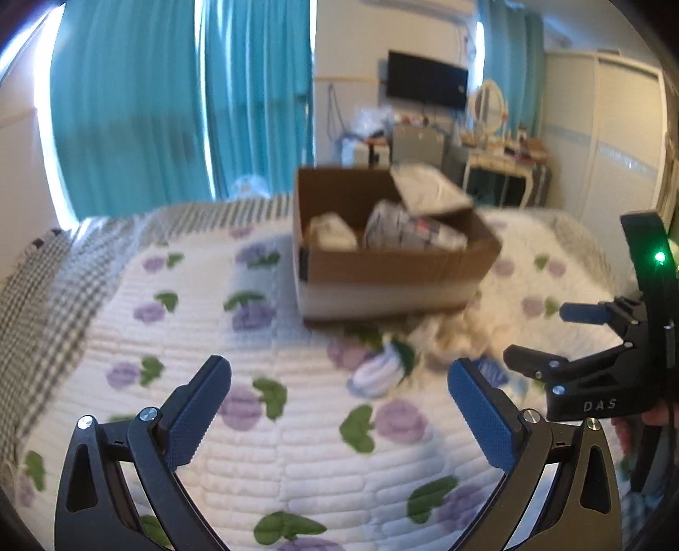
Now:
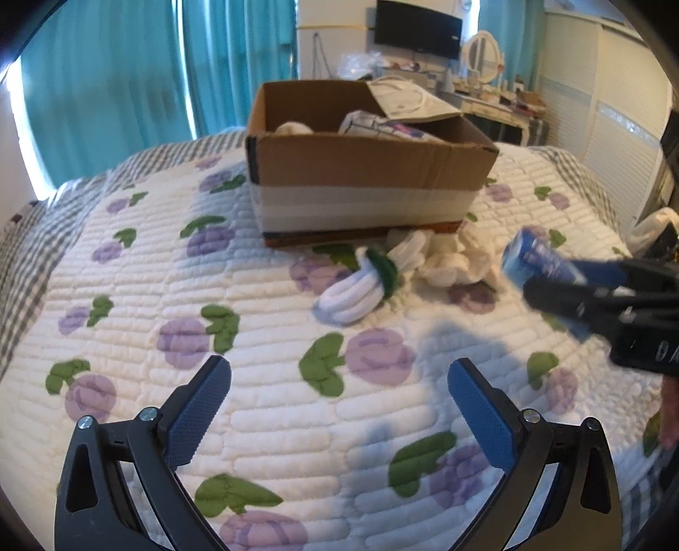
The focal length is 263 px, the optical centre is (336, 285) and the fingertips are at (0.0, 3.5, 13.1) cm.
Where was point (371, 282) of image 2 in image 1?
[394, 365]
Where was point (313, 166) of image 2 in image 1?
[352, 274]
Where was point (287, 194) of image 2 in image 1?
[327, 291]
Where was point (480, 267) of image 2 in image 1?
[481, 344]
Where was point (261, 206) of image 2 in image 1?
[305, 299]
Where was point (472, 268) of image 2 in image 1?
[474, 346]
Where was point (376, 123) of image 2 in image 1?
[400, 222]
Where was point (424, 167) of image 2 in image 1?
[439, 268]
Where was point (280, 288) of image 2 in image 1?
[320, 365]
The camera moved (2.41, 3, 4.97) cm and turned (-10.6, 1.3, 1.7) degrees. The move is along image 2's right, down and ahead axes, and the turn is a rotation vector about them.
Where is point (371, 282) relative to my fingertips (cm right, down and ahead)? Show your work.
In image 1: (394, 365)
Lens distortion: too large to triangulate
Estimated depth: about 18.8 cm
Right of the camera = (x - centre x) * depth / focal length = (371 - 336) * 18.8 / 263 = 2.5 cm
Down from the camera = (y - centre y) * depth / focal length = (282 - 285) * 18.8 / 263 = -0.2 cm
From the fingertips = (right, down, depth) - fingertips = (2.5, -0.2, 18.8) - (0.0, 3.5, 13.1) = (2.5, -3.7, 5.7) cm
Between the fingers? no
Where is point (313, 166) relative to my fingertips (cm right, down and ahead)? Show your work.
In image 1: (352, 274)
Lens distortion: too large to triangulate
Estimated depth: about 16.9 cm
Right of the camera: about -1.6 cm
Down from the camera: about -8.3 cm
From the fingertips = (right, down, depth) - fingertips = (-1.6, -8.3, 16.9) - (0.0, 3.5, 13.1) = (-1.6, -11.8, 3.8) cm
Between the fingers? no
